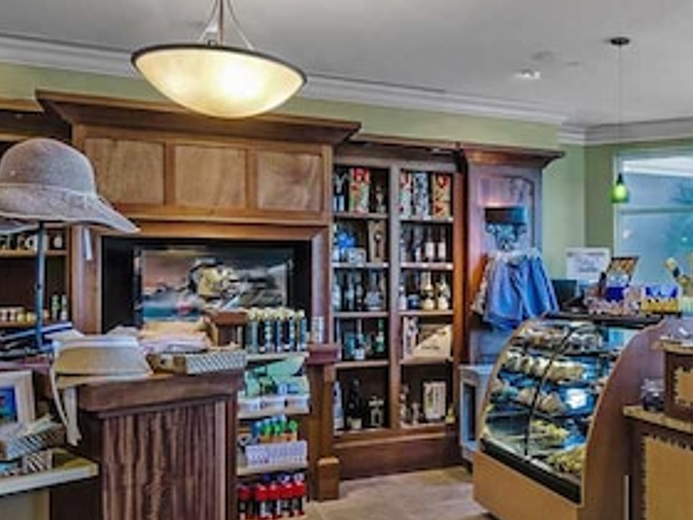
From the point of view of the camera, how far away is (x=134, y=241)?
5.21m

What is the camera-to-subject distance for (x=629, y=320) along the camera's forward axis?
357cm

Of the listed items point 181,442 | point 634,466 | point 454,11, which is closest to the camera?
point 181,442

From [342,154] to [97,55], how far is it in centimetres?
177

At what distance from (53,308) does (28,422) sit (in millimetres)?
3498

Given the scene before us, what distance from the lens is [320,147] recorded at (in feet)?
17.3

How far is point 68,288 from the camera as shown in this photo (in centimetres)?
505

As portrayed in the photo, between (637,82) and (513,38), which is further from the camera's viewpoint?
(637,82)

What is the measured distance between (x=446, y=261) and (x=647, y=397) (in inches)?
114

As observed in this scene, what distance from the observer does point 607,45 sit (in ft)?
14.9

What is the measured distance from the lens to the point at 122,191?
4975 mm

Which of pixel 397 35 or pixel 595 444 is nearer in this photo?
pixel 595 444

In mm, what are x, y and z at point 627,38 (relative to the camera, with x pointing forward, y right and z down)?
(4373, 1836, -1459)

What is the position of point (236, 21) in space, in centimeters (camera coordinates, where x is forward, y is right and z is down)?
(453, -62, -144)

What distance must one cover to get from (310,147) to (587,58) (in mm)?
2093

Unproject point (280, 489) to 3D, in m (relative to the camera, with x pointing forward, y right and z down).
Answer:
(3.54, -0.28, 1.10)

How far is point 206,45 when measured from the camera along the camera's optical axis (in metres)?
2.88

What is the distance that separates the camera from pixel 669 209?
6.53m

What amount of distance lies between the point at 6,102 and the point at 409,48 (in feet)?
8.31

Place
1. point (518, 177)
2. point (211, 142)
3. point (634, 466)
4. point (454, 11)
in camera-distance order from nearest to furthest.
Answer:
1. point (634, 466)
2. point (454, 11)
3. point (211, 142)
4. point (518, 177)

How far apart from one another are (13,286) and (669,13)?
459 centimetres

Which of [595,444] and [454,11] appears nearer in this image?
[595,444]

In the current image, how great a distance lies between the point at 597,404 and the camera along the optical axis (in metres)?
3.39
